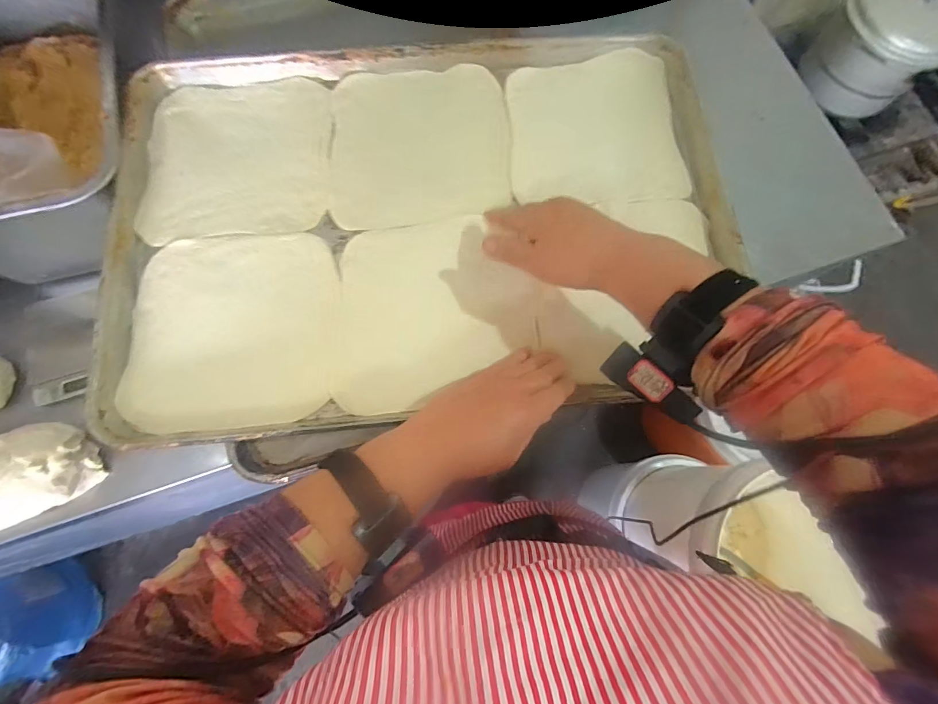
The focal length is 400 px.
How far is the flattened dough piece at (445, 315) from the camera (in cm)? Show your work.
Edges: (340, 315), (535, 315)
Physical span ~ 19.0 cm
Apparent span = 535 - 340 = 195 px
Depth = focal length * physical span / apparent span = 400 * 19.0 / 195 = 39.0 cm
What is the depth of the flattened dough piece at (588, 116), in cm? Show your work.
Edges: (510, 173), (690, 173)
Physical span ~ 19.3 cm
Apparent span = 690 - 510 = 180 px
Depth = focal length * physical span / apparent span = 400 * 19.3 / 180 = 42.9 cm
